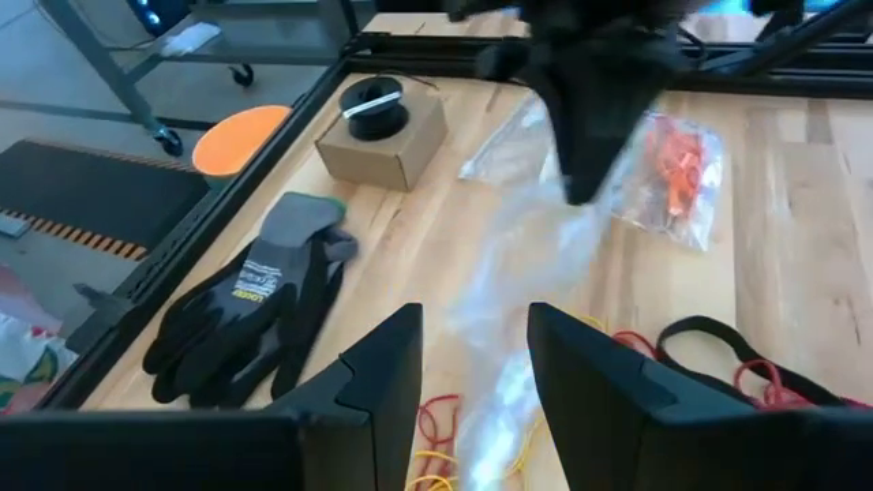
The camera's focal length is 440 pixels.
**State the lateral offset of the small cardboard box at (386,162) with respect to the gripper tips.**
For the small cardboard box: 6.5 centimeters to the left.

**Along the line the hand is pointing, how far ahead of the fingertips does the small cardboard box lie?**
35.8 centimeters or so.

